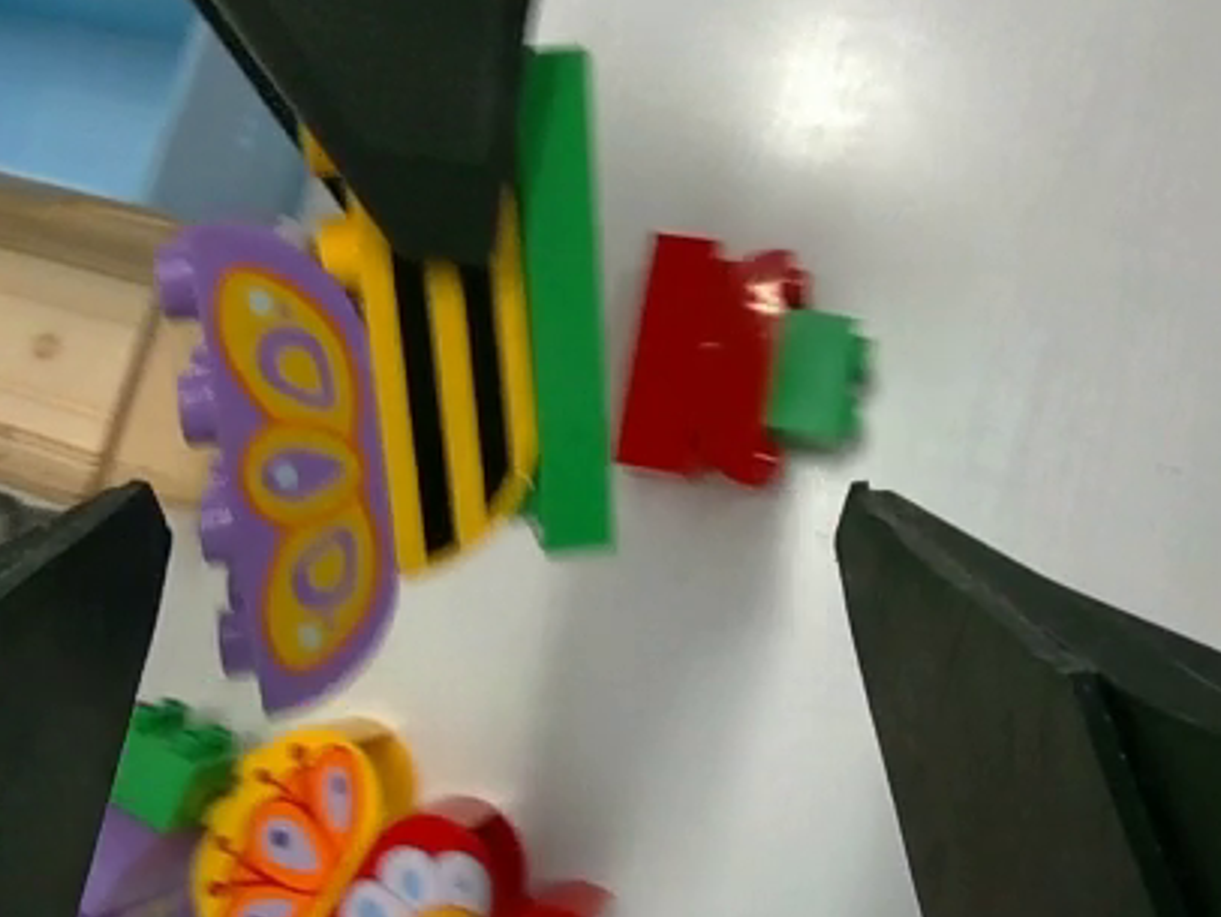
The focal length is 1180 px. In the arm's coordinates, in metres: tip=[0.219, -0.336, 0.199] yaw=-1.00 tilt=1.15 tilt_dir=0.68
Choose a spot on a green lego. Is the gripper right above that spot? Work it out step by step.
Green lego: pixel (569, 503)
Spot straight below the gripper: (496, 517)
Gap right in the image ≈ 0.009 m
Gap up in the image ≈ 0.003 m
Image right, in the arm's axes = (cos(yaw), sin(yaw)) = (cos(-1.00), sin(-1.00)) = (0.540, -0.841)
Image up, in the arm's axes = (-sin(yaw), cos(yaw)) = (0.841, 0.540)
Move = gap right × image right + gap up × image up = 0.009 × (0.540, -0.841) + 0.003 × (0.841, 0.540) = (0.007, -0.006) m
New position = tip + move = (0.219, -0.336) + (0.007, -0.006) = (0.226, -0.342) m
Length of the move = √(0.007² + (-0.006)²) = 0.009 m
Lined up (within 0.02 m)? 0.009 < 0.02, so yes
